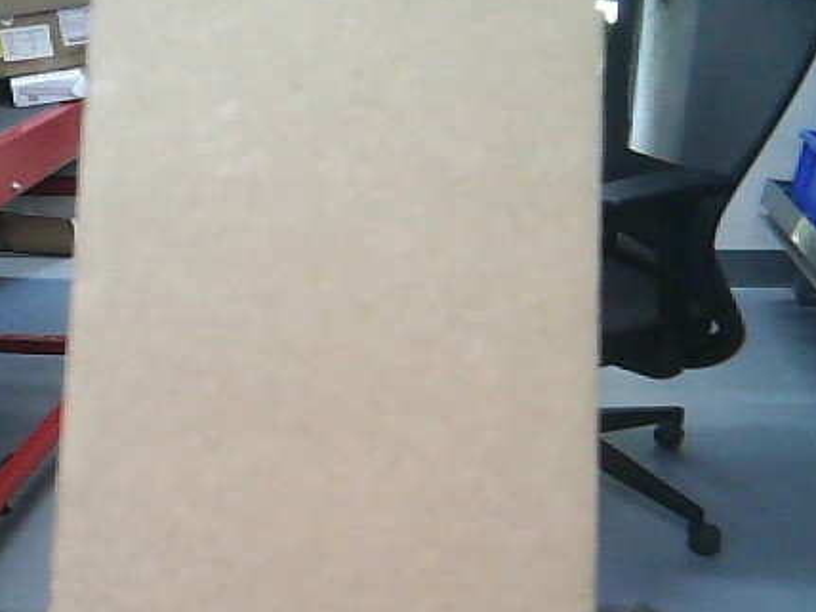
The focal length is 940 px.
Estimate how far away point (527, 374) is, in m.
0.082
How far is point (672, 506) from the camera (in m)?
1.573
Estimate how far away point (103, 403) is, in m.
0.082
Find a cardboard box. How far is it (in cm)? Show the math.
Position in the image: (323, 448)
Edge pixels: (61, 443), (595, 449)
Size in the image = √((595 - 61)² + (449 - 443)²) = 534 px
Actual size ≈ 4.6 cm
Depth = focal length · actual size / size in the image = 940 · 4.6 / 534 = 8.1 cm
